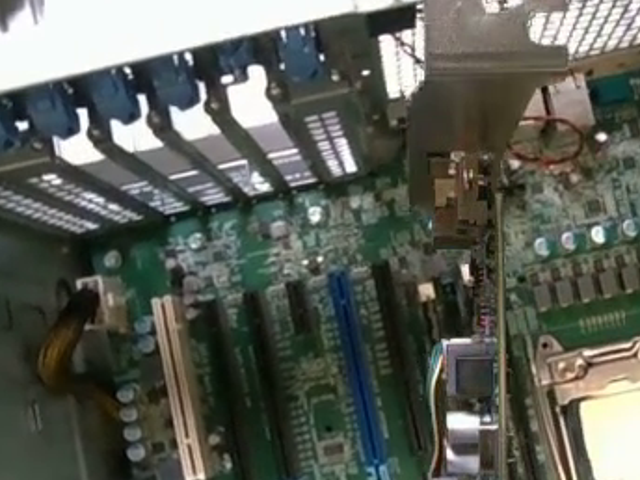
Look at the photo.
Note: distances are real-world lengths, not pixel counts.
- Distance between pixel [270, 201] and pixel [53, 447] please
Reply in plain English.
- The segment joining pixel [270, 201] and pixel [53, 447] has a length of 14.6cm.
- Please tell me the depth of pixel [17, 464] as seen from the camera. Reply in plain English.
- In this image, the depth of pixel [17, 464] is roughly 27.9cm.
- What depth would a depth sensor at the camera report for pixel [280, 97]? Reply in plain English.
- Pixel [280, 97] appears at a camera distance of 25.0cm.
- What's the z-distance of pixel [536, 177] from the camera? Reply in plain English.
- The camera sees pixel [536, 177] at a depth of 34.3cm.
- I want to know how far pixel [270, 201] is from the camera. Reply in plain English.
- The range from the camera to pixel [270, 201] is 36.2cm.
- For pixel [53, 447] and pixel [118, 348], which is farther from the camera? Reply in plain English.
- Out of pixel [53, 447] and pixel [118, 348], the one further from the camera is pixel [118, 348].
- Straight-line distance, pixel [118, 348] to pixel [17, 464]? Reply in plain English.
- From pixel [118, 348] to pixel [17, 464] it is 8.8cm.
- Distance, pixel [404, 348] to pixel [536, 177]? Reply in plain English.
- Taking depth into account, pixel [404, 348] and pixel [536, 177] are 10.2cm apart.
